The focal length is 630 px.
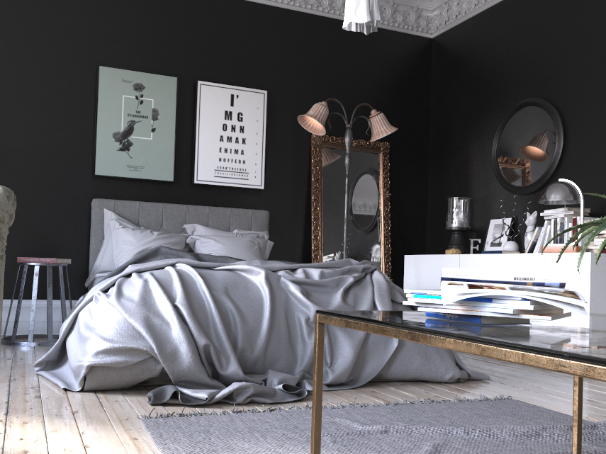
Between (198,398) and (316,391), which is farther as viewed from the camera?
(198,398)

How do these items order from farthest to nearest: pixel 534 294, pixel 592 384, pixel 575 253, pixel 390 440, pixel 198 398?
pixel 575 253, pixel 592 384, pixel 198 398, pixel 390 440, pixel 534 294

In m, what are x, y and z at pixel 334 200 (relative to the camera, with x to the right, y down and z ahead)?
(0.35, -0.29, 6.98)

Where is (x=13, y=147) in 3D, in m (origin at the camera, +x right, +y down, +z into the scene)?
(-2.67, -0.73, 5.73)

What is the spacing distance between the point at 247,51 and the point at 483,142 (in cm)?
268

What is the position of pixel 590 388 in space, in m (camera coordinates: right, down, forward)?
(1.82, 1.02, 4.00)

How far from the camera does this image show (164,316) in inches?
134

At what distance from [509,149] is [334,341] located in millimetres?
3486

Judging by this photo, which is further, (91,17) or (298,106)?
(298,106)

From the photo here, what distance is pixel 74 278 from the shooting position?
5.89m

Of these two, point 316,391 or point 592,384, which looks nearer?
point 316,391

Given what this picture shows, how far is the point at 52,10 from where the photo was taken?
19.5ft

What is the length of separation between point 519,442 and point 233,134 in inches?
184

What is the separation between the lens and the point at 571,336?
135 cm

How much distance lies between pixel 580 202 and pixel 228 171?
3.33m

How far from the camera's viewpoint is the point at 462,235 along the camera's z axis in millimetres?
6694

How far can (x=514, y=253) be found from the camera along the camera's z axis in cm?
549

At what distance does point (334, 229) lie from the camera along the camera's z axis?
6926 mm

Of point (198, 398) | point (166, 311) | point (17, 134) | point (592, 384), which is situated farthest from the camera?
point (17, 134)

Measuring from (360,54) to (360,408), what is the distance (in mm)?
5093

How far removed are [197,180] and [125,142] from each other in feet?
2.61

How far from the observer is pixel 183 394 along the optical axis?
3.20 m

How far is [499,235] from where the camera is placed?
6.34 m
